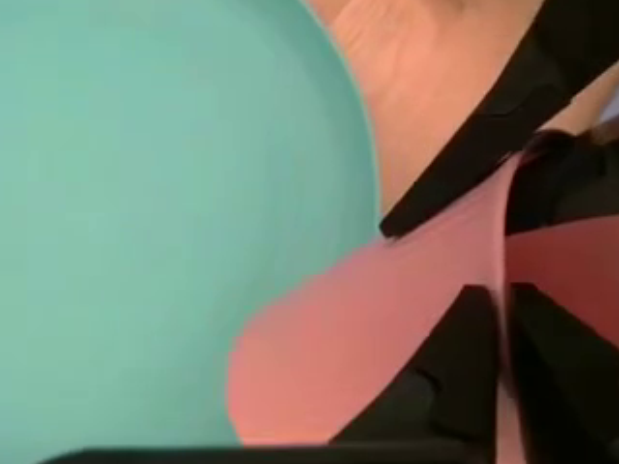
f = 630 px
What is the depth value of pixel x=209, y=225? roughly 11.0 in
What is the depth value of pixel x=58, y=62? roughly 11.0 in
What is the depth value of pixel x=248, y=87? roughly 11.1 in
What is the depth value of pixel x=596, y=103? roughly 11.8 in
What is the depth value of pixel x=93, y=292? roughly 10.9 in
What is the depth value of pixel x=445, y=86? roughly 11.4 in
